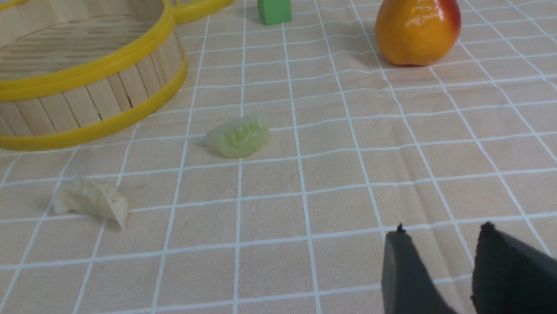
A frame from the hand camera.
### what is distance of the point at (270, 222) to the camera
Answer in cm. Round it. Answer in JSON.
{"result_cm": 28}

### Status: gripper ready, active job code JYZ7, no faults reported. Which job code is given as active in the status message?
JYZ7

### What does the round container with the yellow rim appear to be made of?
Bamboo or wood

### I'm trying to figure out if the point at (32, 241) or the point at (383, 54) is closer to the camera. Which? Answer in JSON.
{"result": "point at (32, 241)"}

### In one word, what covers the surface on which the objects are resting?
Tiles

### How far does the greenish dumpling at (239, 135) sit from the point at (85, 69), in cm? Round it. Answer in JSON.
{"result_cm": 14}

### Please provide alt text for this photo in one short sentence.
A round container with a yellow rim, a red and yellow fruit and two small dumpling-like items rest on a tiled surface.

